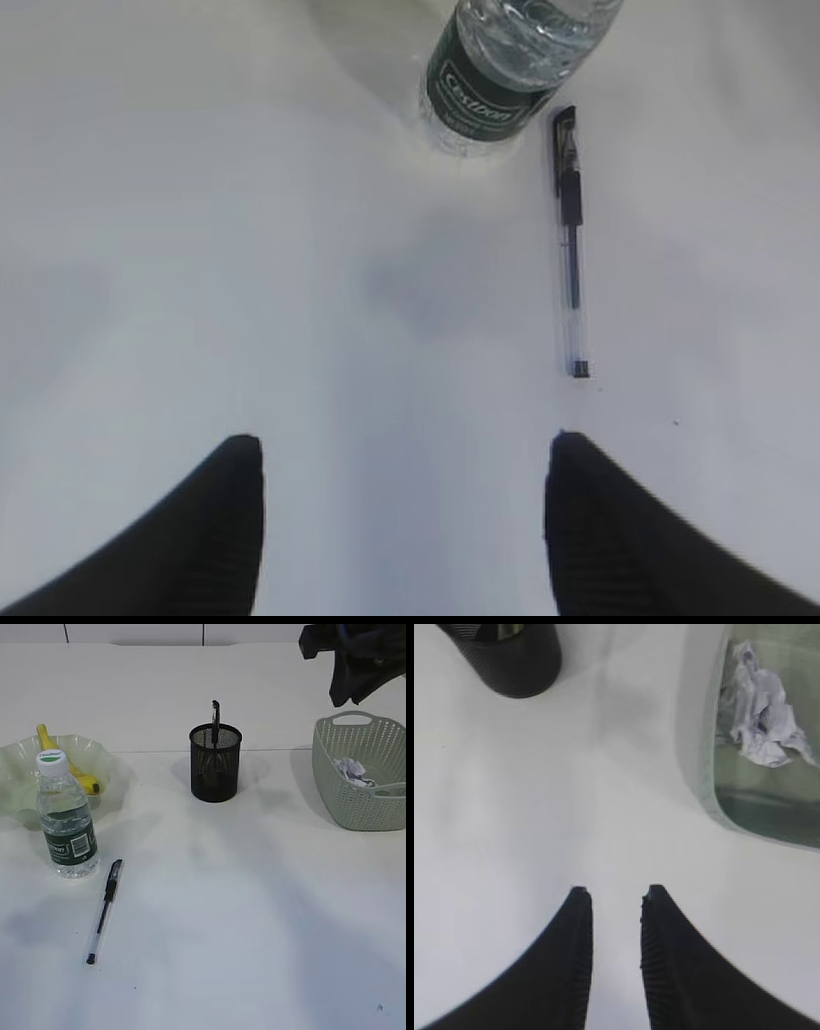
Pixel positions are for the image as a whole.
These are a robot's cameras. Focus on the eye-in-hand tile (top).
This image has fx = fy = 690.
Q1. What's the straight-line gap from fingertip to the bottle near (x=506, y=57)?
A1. 21.7 cm

